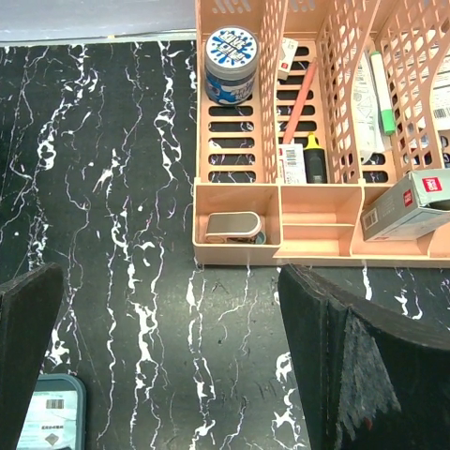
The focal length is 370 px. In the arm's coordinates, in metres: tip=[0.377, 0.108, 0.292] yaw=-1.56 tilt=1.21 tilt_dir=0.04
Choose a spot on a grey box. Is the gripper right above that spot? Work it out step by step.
Grey box: pixel (427, 199)
Where the gripper would land: (200, 324)
Offset right in the picture ≈ 0.190 m
Offset up in the picture ≈ 0.082 m
Picture right, in the arm's axes = (cos(yaw), sin(yaw)) = (cos(-1.56), sin(-1.56)) = (0.011, -1.000)
Picture up, in the arm's axes = (-sin(yaw), cos(yaw)) = (1.000, 0.011)
Move = offset right × picture right + offset up × picture up = 0.190 × (0.011, -1.000) + 0.082 × (1.000, 0.011) = (0.084, -0.189) m
Target = tip + move = (0.377, 0.108) + (0.084, -0.189) = (0.461, -0.081) m
Distance to move = √(0.084² + (-0.189)²) = 0.207 m
Lined up (within 0.02 m)? 0.207 ≥ 0.02, so no
